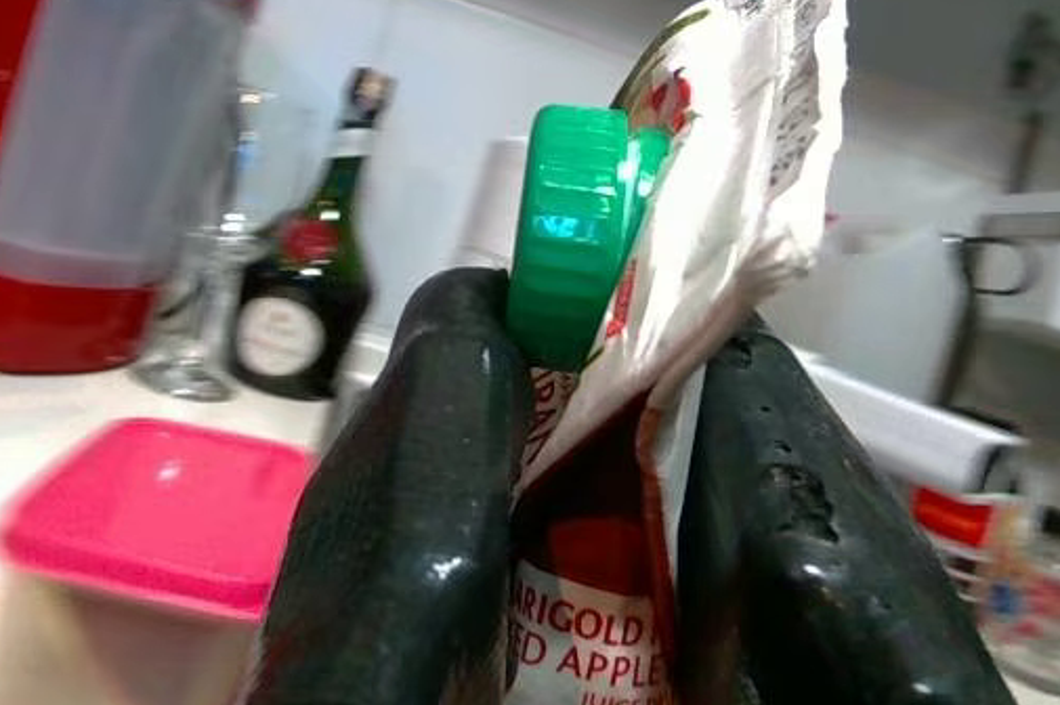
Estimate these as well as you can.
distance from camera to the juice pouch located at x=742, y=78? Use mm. Approximately 79 millimetres.
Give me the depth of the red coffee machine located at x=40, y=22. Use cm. Maybe 43.9 centimetres.
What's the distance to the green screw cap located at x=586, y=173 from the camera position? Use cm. Roughly 7.9 centimetres from the viewpoint.
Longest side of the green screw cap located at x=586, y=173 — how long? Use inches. That's around 1.0 inches.
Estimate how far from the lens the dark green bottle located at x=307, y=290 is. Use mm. Somewhere near 552 millimetres.
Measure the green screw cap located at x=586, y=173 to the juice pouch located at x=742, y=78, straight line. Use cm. The distance is about 1.7 centimetres.
